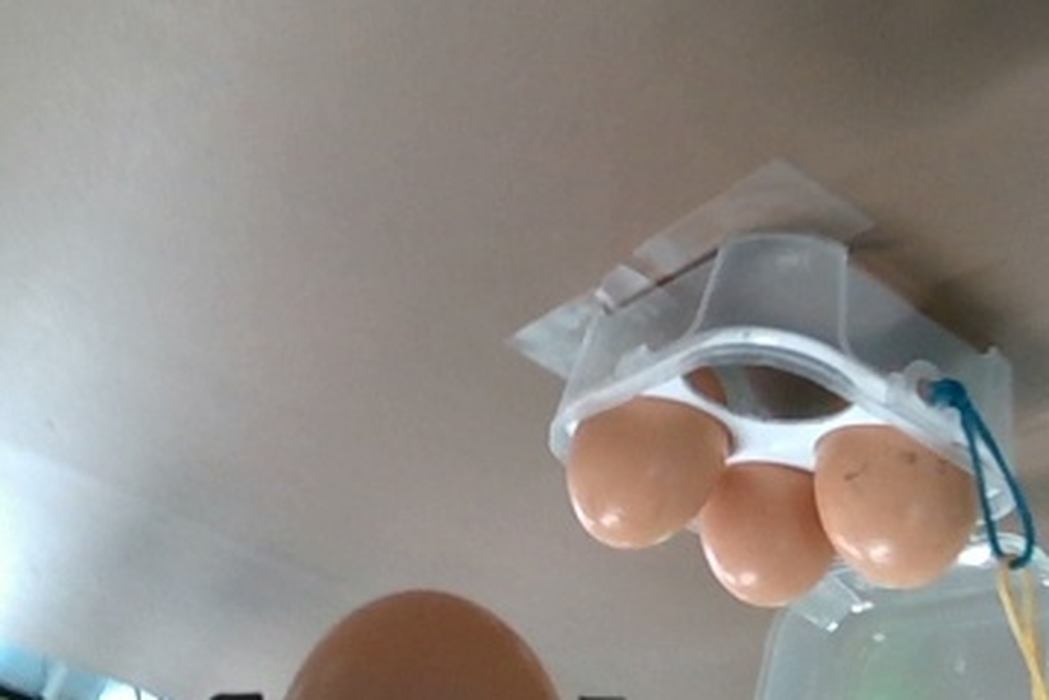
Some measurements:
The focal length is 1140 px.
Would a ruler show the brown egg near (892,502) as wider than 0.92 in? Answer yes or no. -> yes
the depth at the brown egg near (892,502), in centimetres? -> 27.3 cm
